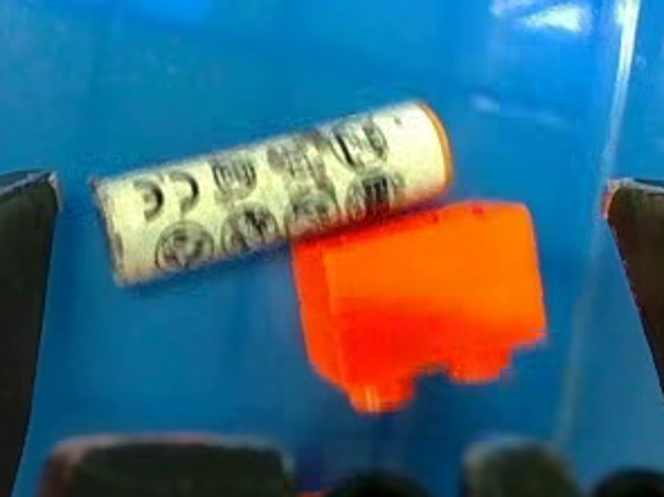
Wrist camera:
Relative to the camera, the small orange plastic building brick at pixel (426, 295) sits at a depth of 115 millimeters.
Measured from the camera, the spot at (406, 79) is 130 millimeters away.
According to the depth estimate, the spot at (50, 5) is 111 millimeters from the camera.
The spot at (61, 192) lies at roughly 113 millimeters from the camera.
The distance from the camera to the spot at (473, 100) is 134 millimeters.
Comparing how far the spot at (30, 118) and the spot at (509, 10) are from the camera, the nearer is the spot at (30, 118).
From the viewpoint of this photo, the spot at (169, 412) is 121 millimeters away.
